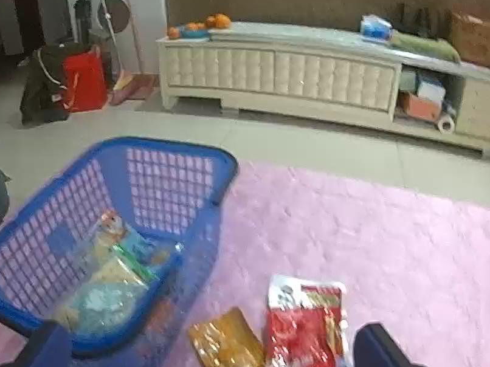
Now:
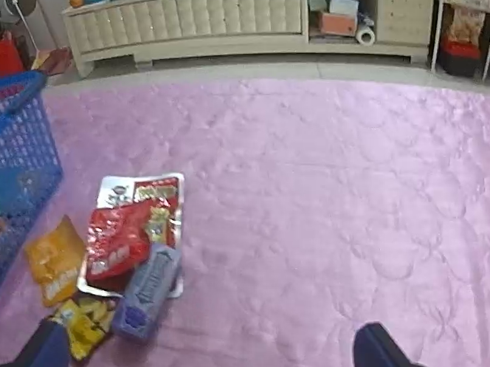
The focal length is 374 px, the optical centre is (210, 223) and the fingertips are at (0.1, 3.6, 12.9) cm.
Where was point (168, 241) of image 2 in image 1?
[338, 352]
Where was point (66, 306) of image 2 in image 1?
out of view
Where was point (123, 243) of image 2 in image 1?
[306, 351]
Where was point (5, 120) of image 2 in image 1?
[206, 210]
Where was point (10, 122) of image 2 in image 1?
[211, 214]
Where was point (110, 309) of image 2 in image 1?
out of view
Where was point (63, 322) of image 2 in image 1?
out of view
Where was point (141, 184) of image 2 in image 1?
[306, 288]
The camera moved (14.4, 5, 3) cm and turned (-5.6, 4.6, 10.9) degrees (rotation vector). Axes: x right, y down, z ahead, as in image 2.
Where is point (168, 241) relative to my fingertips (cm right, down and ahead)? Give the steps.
In image 1: (338, 352)
Lens distortion: too large to triangulate
Estimated depth ≈ 30.6 cm
Right of the camera = (x − centre x) × depth / focal length = (168 − 210) × 30.6 / 374 = -3.4 cm
Down from the camera = (y − centre y) × depth / focal length = (241 − 223) × 30.6 / 374 = 1.5 cm
Offset = (right, down, depth) − fingertips = (-3.4, 1.5, 30.6) − (0.1, 3.6, 12.9) = (-3.5, -2.1, 17.7) cm
Between the fingers? no
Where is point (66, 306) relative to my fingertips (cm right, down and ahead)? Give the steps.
In image 1: out of view, so can't triangulate
Estimated depth ≈ 26.7 cm
Right of the camera ≈ -11.1 cm
Down from the camera ≈ 6.4 cm
Offset = (right, down, depth) − fingertips = (-11.1, 6.4, 26.7) − (0.1, 3.6, 12.9) = (-11.2, 2.8, 13.8) cm
Between the fingers? no
